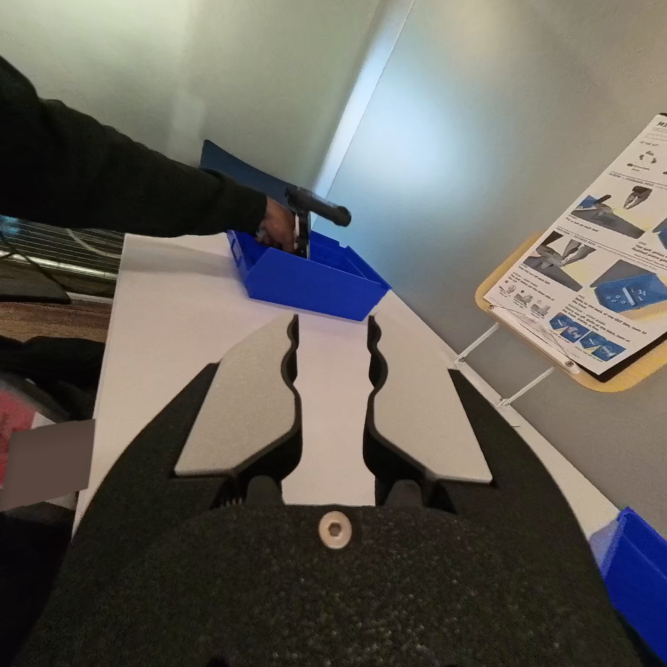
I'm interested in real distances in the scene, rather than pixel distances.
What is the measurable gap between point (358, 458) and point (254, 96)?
1.353 m

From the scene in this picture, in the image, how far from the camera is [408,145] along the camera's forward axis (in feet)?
3.279

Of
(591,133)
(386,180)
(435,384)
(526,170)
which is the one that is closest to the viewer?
(435,384)

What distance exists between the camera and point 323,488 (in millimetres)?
265

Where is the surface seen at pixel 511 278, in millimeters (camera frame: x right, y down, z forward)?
(402, -125, 633)

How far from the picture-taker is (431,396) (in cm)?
7.9

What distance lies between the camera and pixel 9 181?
0.268m

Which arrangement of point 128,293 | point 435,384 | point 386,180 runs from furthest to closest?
point 386,180 → point 128,293 → point 435,384

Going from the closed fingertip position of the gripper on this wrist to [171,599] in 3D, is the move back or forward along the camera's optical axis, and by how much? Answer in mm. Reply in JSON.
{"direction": "back", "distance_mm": 102}

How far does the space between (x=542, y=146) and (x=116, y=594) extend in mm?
959

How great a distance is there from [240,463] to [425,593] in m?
0.041

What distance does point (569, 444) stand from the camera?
565 mm

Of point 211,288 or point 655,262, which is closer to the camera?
point 211,288

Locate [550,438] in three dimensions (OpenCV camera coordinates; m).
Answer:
(0.457, 0.222, 0.590)

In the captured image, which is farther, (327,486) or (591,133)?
(591,133)

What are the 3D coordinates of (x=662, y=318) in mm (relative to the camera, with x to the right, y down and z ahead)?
(528, -24, 449)

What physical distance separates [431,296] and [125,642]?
0.899 m

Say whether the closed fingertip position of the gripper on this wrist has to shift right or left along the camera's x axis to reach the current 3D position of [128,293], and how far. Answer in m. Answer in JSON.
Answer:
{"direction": "left", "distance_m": 0.254}

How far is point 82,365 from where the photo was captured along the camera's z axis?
326mm

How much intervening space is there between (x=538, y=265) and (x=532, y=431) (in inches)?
13.89

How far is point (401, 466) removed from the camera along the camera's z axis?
2.65 inches

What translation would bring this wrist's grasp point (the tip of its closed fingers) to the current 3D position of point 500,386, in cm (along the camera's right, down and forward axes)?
(40.5, 13.8, 53.3)

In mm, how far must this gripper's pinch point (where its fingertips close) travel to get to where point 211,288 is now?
367

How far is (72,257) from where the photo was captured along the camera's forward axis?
4.237ft

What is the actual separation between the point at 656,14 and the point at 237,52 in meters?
1.134

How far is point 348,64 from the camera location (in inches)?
45.35

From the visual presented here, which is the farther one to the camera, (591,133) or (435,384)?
(591,133)
